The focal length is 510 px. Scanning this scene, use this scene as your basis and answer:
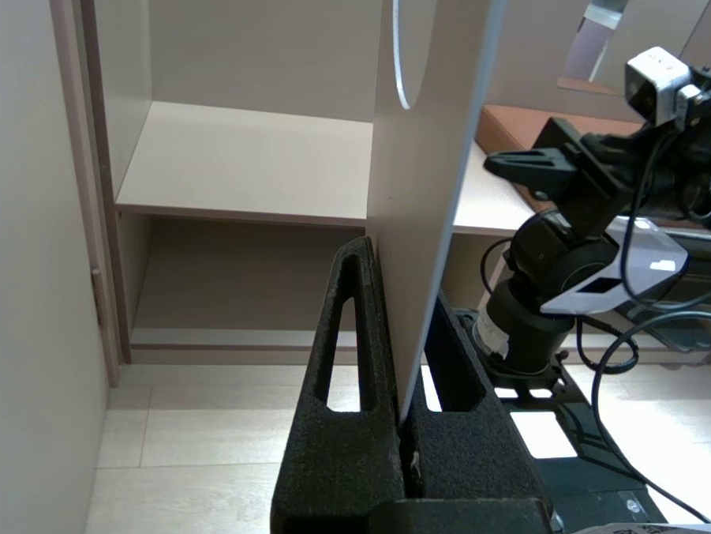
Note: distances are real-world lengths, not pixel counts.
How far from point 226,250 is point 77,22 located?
29.22 inches

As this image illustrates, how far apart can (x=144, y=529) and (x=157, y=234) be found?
2.379 feet

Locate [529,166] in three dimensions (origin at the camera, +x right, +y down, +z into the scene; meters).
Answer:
(0.135, -0.078, 0.407)

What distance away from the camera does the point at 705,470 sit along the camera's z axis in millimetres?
1175

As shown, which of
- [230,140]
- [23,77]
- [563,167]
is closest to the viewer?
[563,167]

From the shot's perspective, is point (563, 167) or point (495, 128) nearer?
point (563, 167)

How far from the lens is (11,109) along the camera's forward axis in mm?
492

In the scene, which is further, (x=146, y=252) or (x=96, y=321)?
(x=146, y=252)

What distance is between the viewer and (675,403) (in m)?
1.326

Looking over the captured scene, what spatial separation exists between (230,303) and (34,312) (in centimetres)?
63.9

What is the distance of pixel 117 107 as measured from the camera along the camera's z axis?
0.816m

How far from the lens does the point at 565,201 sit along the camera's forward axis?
0.431 m

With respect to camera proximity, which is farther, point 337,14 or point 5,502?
point 337,14

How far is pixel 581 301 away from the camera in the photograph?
47.5 cm

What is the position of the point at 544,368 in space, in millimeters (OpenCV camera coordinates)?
(195, 105, 538)

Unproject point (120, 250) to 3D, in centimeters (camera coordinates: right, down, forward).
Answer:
(-41.6, -3.0, 88.9)

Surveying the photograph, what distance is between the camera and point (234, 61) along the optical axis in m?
1.200

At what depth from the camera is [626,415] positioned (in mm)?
1243

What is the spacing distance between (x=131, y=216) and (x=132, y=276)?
12.4cm

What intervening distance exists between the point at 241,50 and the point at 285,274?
1.800ft

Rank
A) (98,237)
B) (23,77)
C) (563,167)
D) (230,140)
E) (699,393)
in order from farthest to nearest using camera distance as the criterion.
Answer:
(699,393), (230,140), (98,237), (23,77), (563,167)

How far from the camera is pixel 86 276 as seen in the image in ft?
2.590

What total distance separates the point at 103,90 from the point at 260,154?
0.409m
